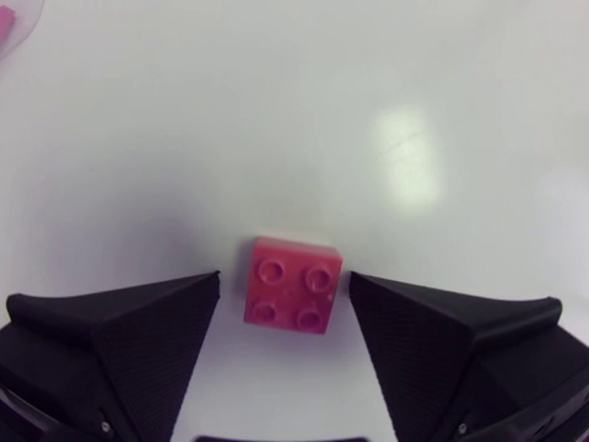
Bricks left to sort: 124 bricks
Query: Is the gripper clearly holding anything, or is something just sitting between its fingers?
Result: A reddish toy brick sits between the open-looking fingers, but it isn't clear that they are gripping it.
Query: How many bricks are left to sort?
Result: 124 bricks
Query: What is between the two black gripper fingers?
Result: A red toy brick
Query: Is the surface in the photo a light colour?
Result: Yes, it is.
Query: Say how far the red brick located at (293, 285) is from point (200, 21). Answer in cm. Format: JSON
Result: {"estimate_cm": 12.8}
